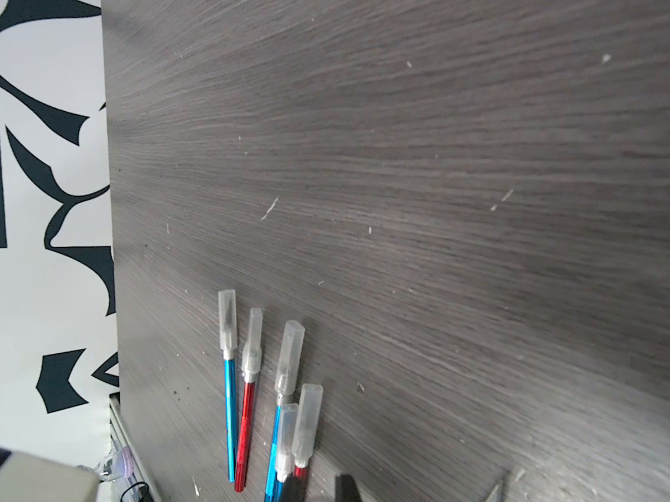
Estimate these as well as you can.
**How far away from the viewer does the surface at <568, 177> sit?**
Around 11.2 centimetres

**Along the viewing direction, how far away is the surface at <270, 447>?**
Around 24.0 centimetres

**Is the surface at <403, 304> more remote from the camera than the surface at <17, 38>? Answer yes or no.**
No

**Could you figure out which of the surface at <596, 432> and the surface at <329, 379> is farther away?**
The surface at <329, 379>

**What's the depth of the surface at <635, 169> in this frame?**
Around 10.1 centimetres

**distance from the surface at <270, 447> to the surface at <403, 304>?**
Around 14.7 centimetres

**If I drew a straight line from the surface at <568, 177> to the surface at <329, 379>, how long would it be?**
Around 13.7 centimetres

